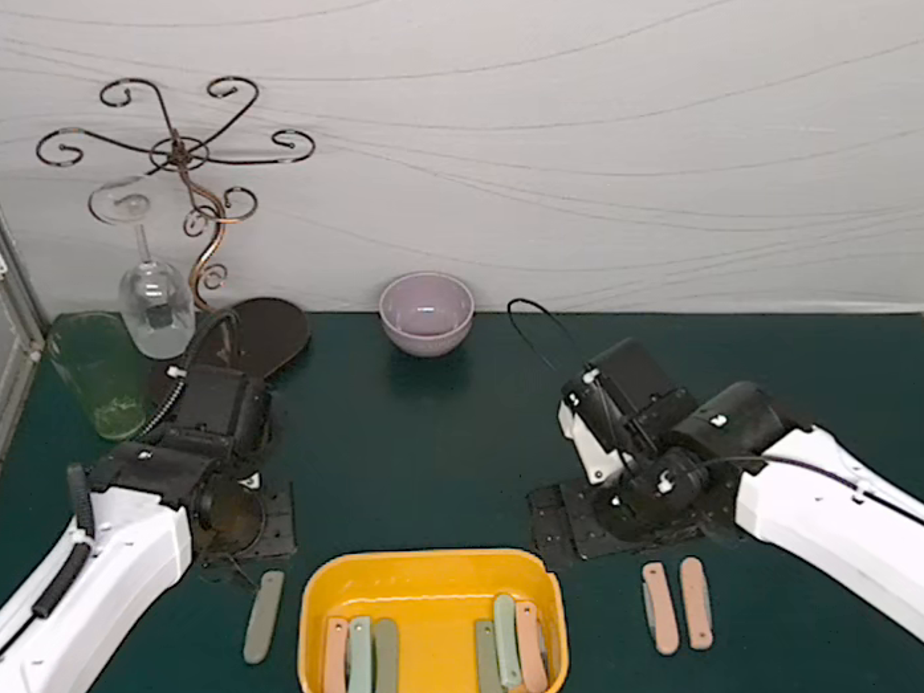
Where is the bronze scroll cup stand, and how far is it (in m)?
(243, 339), 1.194 m
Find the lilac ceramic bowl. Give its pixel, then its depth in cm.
(422, 316), 120.7 cm
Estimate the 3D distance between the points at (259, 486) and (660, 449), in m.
0.344
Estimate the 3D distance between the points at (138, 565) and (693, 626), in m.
0.596
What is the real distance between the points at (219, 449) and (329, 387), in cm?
55.8
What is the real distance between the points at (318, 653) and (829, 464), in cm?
55.9
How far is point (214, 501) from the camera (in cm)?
61.7
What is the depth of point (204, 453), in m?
0.639
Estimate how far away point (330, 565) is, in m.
0.940
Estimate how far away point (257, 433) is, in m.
0.712
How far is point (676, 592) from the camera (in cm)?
98.8
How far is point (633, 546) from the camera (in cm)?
74.9
